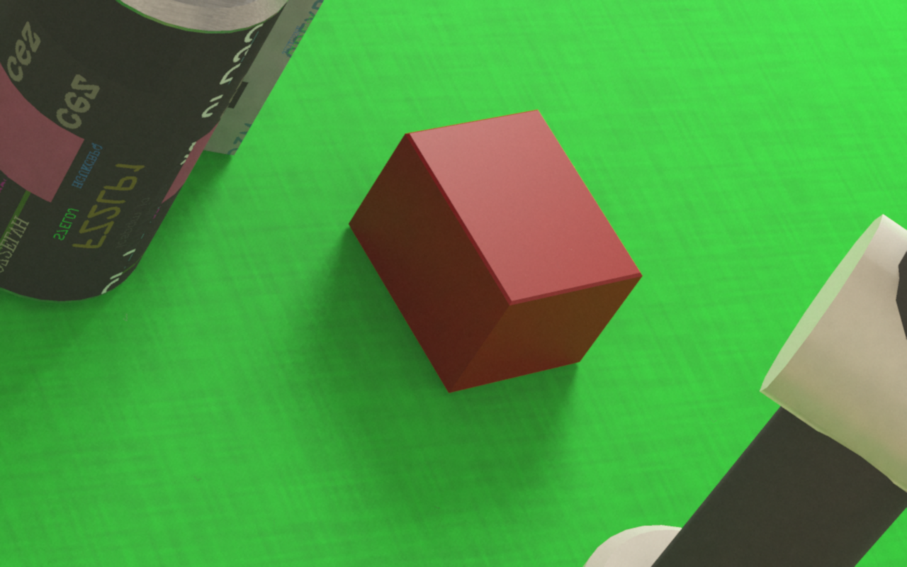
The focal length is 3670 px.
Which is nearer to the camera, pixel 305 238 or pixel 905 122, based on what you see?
pixel 305 238

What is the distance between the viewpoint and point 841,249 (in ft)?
3.75

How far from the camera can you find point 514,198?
103.2cm

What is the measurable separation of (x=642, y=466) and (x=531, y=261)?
0.07 metres

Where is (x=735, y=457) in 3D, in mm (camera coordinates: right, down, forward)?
(82, 51, 1068)

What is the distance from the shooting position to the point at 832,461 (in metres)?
0.90

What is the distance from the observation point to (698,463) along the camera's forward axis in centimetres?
106.0

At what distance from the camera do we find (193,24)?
91.1 centimetres

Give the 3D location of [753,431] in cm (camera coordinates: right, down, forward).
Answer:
(8.8, 4.3, 107.7)

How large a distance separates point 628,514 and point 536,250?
80 mm

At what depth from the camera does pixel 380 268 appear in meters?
1.05

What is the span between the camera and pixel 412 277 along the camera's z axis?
1040 millimetres

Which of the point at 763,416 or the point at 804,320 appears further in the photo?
the point at 763,416

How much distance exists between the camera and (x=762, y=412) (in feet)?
3.56

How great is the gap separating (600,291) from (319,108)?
0.11m

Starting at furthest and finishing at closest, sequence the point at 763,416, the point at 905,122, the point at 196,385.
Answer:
the point at 905,122 → the point at 763,416 → the point at 196,385

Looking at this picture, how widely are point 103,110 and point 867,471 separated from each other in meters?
0.21
